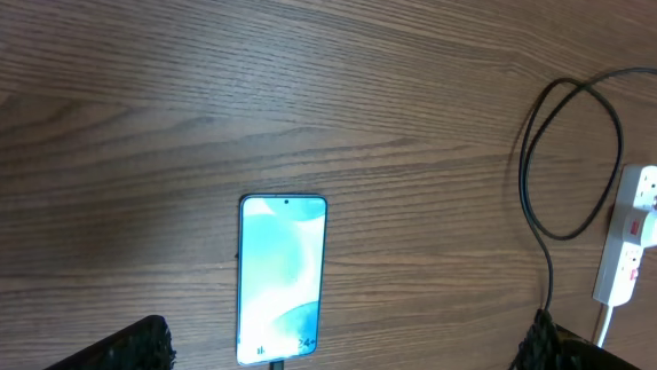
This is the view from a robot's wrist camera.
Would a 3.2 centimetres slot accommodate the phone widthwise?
Nope

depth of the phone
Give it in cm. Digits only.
31.9

